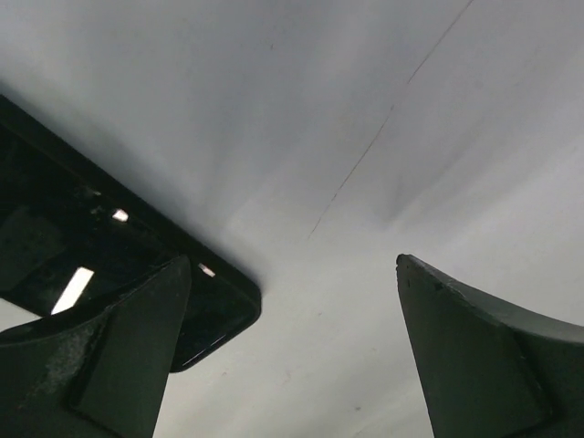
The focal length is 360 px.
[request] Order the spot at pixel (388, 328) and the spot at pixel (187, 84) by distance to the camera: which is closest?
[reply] Should be the spot at pixel (187, 84).
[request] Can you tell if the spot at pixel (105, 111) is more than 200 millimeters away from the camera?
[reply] nope
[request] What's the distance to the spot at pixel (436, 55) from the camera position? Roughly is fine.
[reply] Around 120 millimeters.
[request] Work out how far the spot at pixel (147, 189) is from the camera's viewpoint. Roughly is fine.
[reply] Estimated at 140 millimeters.
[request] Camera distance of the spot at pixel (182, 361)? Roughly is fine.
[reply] It's 194 millimeters away.
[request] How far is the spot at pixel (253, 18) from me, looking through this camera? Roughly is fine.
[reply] 109 millimeters.
